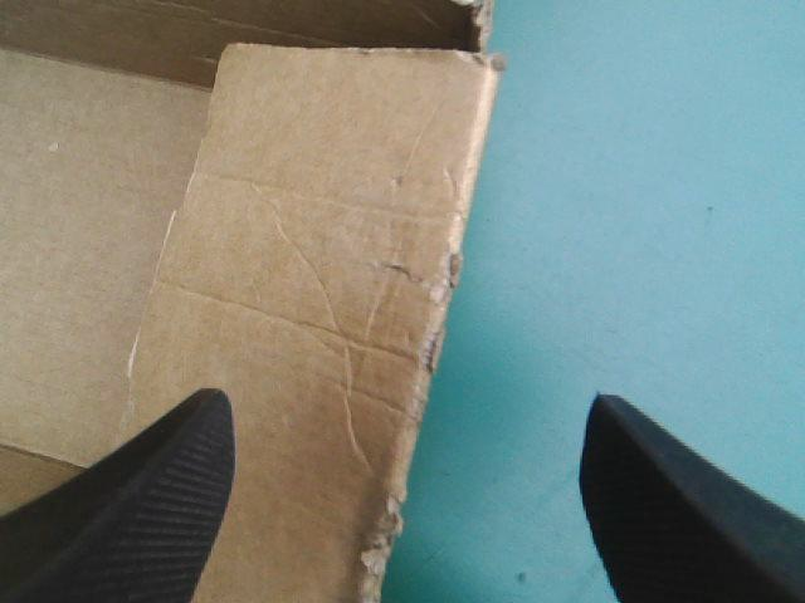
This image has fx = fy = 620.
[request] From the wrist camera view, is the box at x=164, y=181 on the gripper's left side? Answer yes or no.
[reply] yes
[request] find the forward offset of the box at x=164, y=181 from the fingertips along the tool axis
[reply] 17.8 cm
